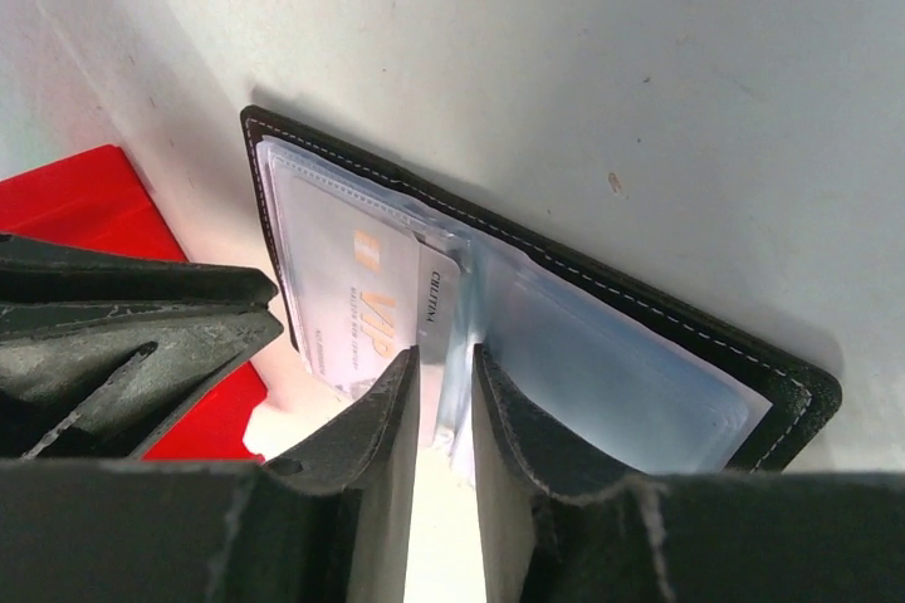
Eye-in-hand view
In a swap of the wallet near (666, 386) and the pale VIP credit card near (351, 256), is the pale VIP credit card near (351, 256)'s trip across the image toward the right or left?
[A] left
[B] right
B
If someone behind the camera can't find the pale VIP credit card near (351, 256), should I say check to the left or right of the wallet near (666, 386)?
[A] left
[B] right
A
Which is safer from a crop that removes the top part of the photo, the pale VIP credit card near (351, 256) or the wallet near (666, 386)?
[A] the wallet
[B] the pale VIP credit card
A
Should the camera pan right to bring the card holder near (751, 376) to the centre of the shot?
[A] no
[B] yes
B
